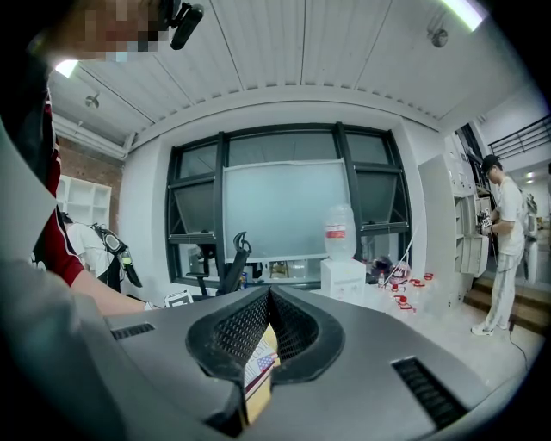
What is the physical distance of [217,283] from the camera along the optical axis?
1599mm

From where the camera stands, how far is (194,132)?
1469 millimetres

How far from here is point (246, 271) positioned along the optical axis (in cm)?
163.0

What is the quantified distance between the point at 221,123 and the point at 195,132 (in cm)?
42.6

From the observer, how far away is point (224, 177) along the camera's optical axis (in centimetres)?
161.2

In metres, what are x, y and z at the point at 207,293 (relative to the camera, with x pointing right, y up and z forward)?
(-0.719, -0.773, 1.211)

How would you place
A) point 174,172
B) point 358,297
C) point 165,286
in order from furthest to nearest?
point 174,172
point 165,286
point 358,297

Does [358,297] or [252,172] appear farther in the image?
[252,172]

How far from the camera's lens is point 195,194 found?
5.503ft

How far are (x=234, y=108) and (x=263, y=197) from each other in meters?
1.193

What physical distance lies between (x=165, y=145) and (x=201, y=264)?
1912 mm

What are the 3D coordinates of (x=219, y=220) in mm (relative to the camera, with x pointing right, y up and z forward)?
(-680, 17, 1548)

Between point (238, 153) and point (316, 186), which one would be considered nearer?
point (316, 186)

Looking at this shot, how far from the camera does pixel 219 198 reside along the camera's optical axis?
5.082 ft

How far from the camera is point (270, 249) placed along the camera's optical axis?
61.44 inches

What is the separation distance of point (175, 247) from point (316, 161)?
2.361 metres

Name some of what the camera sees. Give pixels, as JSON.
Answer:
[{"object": "flag book", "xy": [257, 366]}]

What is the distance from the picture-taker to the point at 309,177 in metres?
1.535
